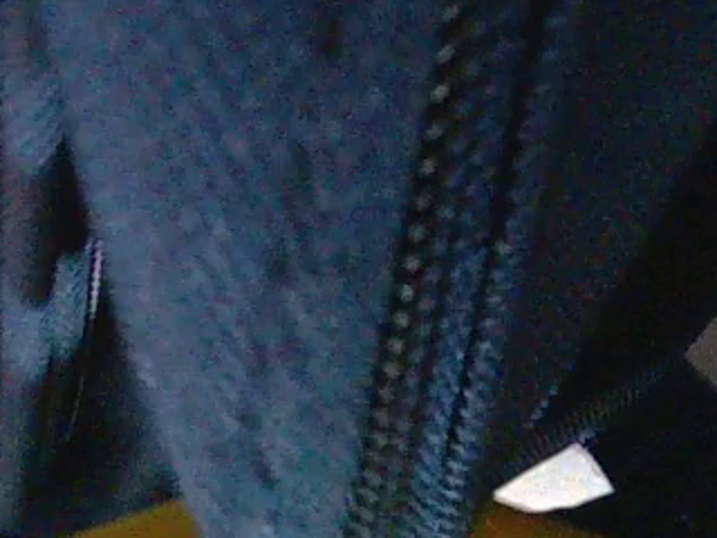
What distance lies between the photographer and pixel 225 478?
63mm

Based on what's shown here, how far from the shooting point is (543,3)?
0.047m

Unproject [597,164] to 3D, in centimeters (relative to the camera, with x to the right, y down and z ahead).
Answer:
(1.6, -0.7, 5.9)

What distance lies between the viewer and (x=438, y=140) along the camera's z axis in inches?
1.94

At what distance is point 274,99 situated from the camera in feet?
0.164

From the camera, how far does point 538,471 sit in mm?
161

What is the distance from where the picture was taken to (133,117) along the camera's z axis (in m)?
0.055

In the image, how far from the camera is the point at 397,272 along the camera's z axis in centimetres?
5.3

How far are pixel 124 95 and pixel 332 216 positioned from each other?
16mm

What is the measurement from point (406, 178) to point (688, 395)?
0.263 feet

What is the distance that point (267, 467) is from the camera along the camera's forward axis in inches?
2.38

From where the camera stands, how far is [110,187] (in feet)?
0.194

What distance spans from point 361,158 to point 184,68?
0.039 feet

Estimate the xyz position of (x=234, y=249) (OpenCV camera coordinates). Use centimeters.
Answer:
(-0.8, -0.1, 5.5)

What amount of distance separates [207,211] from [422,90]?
0.016 m

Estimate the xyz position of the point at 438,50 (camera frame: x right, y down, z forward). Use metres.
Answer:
(0.004, -0.012, 0.047)

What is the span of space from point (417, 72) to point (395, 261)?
11 mm
